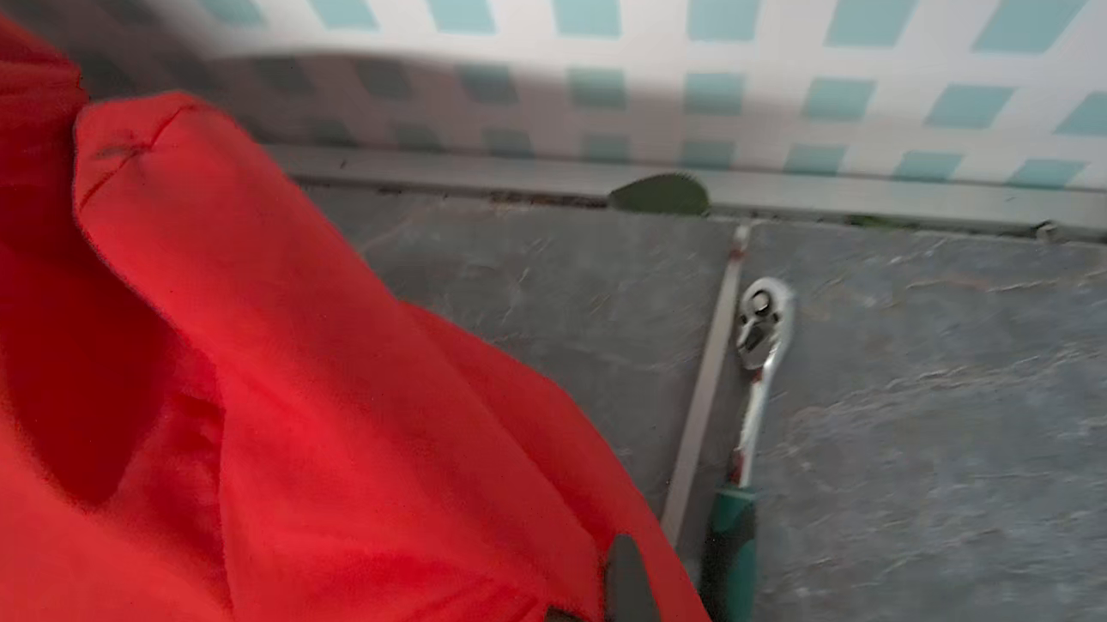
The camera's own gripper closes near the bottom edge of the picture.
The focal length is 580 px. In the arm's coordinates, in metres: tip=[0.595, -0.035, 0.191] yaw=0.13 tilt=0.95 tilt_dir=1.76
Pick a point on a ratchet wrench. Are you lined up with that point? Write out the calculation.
Ratchet wrench: at (754, 364)
Going straight down, the gripper lands at: (638, 583)
Gap right in the picture ≈ 0.055 m
Gap up in the picture ≈ 0.084 m
Picture right, in the arm's axes = (cos(yaw), sin(yaw)) = (cos(0.13), sin(0.13)) = (0.992, 0.130)
Picture up, in the arm's axes = (-sin(yaw), cos(yaw)) = (-0.130, 0.992)
Move = gap right * picture right + gap up * picture up = 0.055 * (0.992, 0.130) + 0.084 * (-0.130, 0.992) = (0.044, 0.090) m
Goal = tip + move = (0.595, -0.035) + (0.044, 0.090) = (0.639, 0.055) m
Distance to move = sqrt(0.044^2 + 0.090^2) = 0.100 m
Lined up (within 0.02 m)? 0.100 >= 0.02, so no
